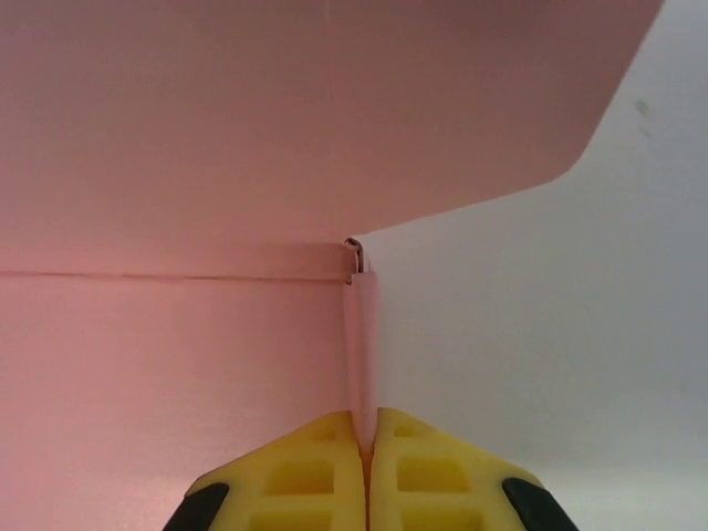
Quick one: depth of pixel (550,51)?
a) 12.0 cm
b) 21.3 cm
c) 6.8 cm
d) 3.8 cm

a) 12.0 cm

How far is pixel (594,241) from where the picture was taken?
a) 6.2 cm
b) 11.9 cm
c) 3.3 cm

b) 11.9 cm

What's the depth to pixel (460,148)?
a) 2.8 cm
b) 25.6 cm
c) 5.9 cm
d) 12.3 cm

d) 12.3 cm

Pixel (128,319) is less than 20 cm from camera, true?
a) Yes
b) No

a) Yes

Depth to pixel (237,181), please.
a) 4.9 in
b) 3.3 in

a) 4.9 in

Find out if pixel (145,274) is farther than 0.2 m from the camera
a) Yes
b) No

b) No

